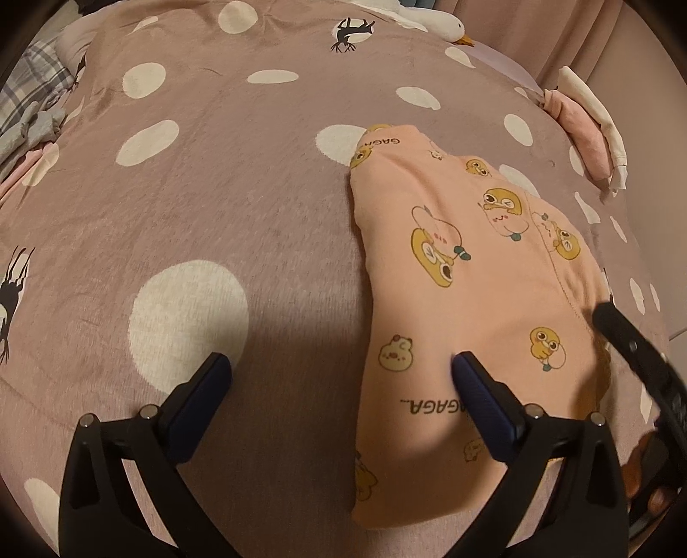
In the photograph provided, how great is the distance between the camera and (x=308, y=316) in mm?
122

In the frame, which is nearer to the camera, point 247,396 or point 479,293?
point 247,396

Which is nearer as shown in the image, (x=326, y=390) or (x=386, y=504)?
(x=386, y=504)

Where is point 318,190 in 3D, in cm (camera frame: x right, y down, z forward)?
(-1.7, -6.0, 16.7)

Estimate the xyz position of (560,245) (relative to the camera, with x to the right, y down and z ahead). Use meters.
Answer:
(0.155, -0.025, 0.141)

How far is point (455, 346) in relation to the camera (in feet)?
0.334

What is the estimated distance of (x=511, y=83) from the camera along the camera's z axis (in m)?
0.366

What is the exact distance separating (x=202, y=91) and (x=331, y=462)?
366mm

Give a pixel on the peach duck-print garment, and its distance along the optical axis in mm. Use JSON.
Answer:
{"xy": [463, 275], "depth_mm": 125}

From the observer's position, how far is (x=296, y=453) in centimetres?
9.1

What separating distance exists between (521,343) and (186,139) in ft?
0.918

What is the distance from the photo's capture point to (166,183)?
0.146 meters

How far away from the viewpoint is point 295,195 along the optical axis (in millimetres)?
160

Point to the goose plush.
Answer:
(434,23)

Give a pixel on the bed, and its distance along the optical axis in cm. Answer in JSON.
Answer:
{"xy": [206, 206], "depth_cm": 14.3}

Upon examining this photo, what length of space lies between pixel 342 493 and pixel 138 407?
0.098 meters

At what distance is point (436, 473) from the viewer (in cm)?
7.5

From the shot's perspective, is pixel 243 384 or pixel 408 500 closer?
pixel 408 500

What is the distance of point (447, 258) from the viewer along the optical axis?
0.412 ft

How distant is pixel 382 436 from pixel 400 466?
0.014 metres
